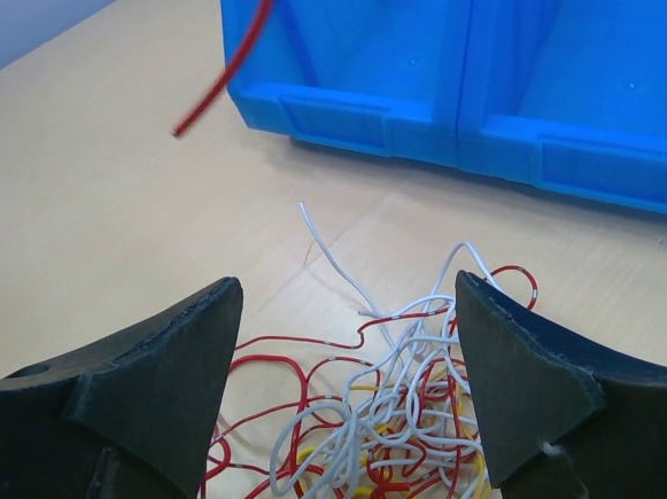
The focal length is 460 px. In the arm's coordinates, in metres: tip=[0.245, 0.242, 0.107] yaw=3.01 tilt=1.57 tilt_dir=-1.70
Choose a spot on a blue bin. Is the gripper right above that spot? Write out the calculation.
Blue bin: pixel (556, 69)
Where the gripper would land: (390, 379)
Gap right in the image ≈ 0.128 m
Gap up in the image ≈ 0.204 m
Image right, in the arm's axes = (cos(yaw), sin(yaw)) = (cos(3.01), sin(3.01)) = (-0.991, 0.131)
Image up, in the arm's axes = (-sin(yaw), cos(yaw)) = (-0.131, -0.991)
Move = gap right · image right + gap up · image up = 0.128 · (-0.991, 0.131) + 0.204 · (-0.131, -0.991) = (-0.154, -0.185) m
Target = tip + move = (0.245, 0.242) + (-0.154, -0.185) = (0.091, 0.057) m
Distance to move = √((-0.154)² + (-0.185)²) = 0.241 m
Lined up (within 0.02 m)? 0.241 ≥ 0.02, so no
